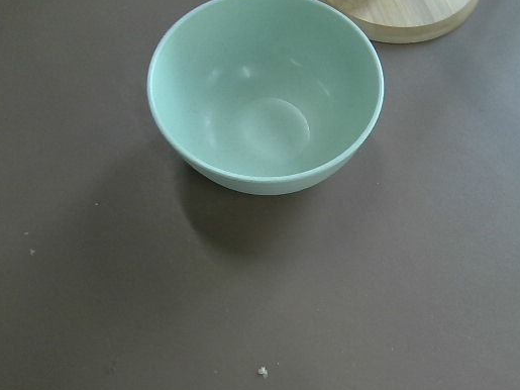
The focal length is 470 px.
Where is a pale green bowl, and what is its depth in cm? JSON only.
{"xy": [266, 85], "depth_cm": 31.3}
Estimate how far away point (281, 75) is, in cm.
31.2
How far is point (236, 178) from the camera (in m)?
0.241
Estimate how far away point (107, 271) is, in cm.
28.0
